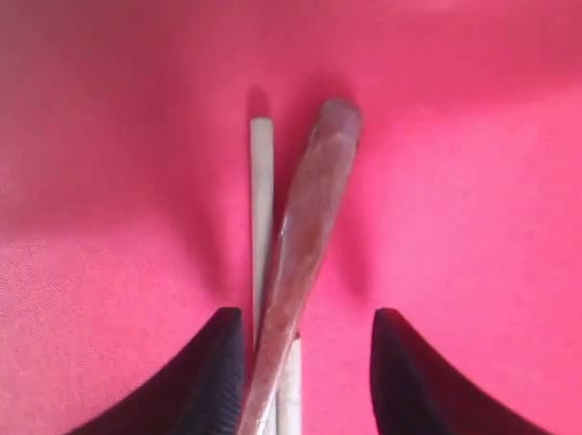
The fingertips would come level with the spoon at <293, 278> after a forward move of 1.0 cm.
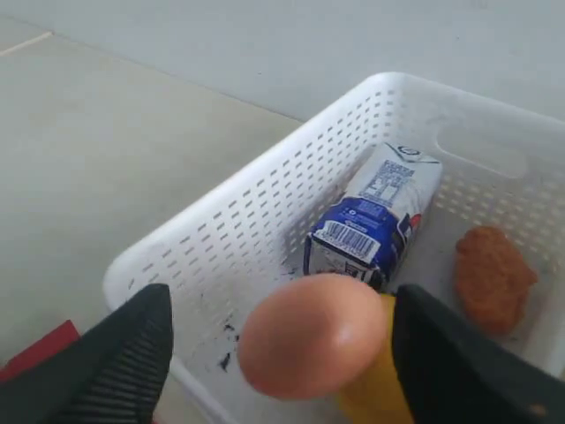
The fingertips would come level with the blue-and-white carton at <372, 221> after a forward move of 10.9 cm.
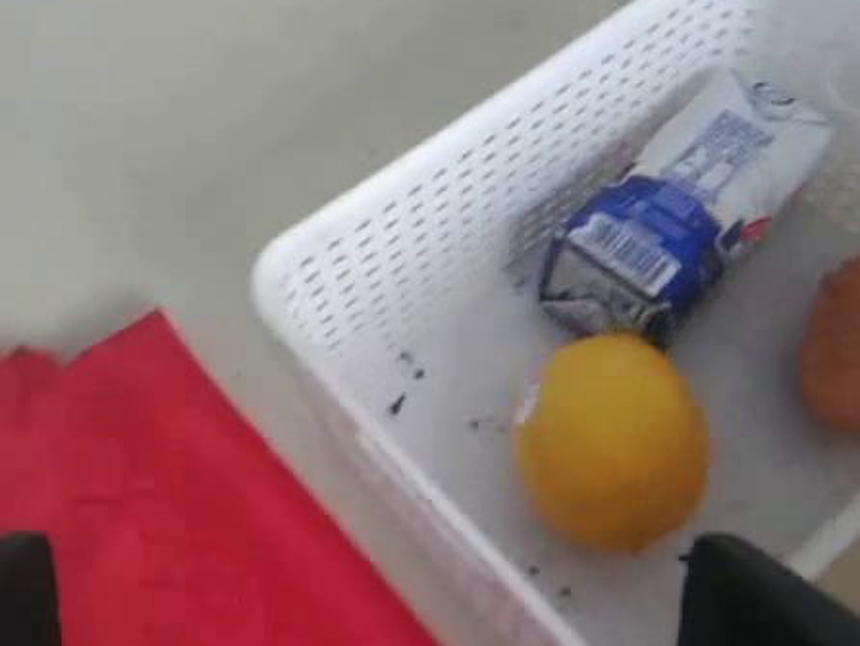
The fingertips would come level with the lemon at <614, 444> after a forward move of 13.1 cm.
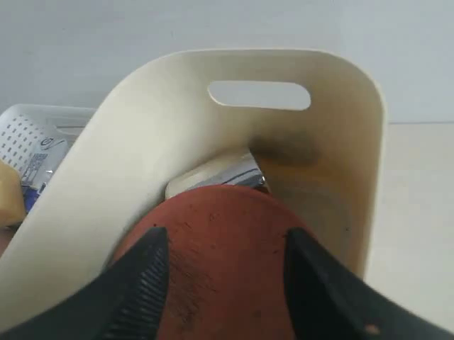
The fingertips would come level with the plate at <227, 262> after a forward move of 7.4 cm.
